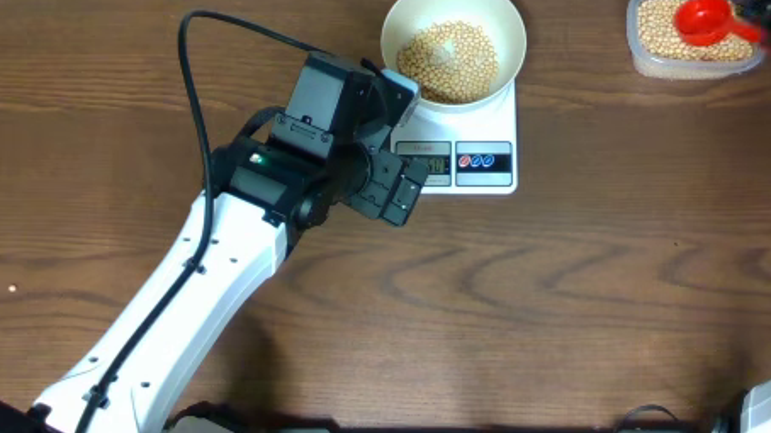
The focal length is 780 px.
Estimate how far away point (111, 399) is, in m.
0.43
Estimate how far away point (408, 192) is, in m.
0.72
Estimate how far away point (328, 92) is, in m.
0.58
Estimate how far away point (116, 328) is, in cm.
45.6
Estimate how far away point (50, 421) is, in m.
0.41
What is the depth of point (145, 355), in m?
0.45
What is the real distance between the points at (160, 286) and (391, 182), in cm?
27.0
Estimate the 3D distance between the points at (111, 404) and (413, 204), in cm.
35.1
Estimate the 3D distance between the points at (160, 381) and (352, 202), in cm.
30.2
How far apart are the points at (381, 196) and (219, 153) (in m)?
0.19
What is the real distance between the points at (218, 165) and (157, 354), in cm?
14.2
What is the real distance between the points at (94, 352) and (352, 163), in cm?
27.5
